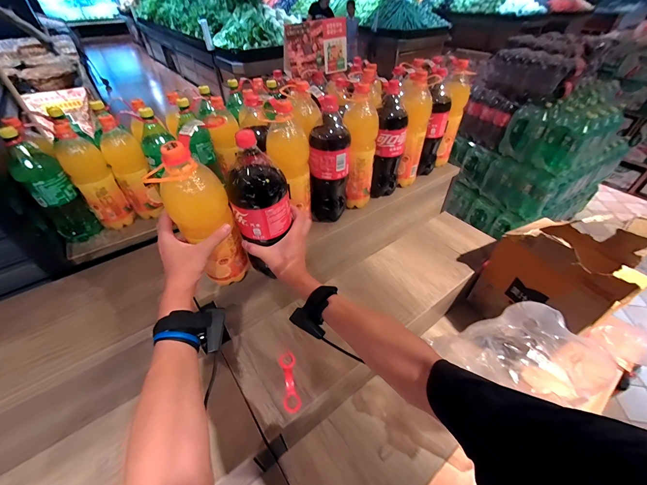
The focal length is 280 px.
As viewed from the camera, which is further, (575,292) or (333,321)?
(575,292)

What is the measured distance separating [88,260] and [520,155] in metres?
2.211

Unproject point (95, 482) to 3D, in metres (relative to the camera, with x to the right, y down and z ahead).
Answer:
(-0.445, 0.469, 0.543)

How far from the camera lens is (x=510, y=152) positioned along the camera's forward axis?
1794 millimetres

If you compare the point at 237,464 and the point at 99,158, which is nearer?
the point at 237,464

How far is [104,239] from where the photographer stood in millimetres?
766

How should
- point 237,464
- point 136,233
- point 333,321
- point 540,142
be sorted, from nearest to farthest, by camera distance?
point 333,321
point 237,464
point 136,233
point 540,142

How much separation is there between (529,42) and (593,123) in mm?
943

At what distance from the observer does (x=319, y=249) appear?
827 millimetres

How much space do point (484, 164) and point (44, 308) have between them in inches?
93.35

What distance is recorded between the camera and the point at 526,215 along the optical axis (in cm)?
191.1

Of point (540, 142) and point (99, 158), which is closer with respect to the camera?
point (99, 158)

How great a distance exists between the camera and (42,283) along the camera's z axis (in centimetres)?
66.5

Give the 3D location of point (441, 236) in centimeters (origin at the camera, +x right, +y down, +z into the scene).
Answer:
(46.2, -2.4, 108.9)

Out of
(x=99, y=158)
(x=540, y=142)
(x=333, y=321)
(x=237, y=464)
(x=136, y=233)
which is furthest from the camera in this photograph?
(x=540, y=142)

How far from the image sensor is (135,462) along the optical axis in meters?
0.279

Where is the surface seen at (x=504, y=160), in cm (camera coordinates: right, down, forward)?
(121.4, -55.1, 186.7)

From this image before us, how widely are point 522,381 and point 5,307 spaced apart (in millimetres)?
1319

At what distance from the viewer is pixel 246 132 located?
0.416m

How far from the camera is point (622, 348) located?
2.989ft

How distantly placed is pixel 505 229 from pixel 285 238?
6.840ft

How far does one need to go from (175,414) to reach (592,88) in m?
2.478

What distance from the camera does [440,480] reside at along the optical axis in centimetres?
69.9
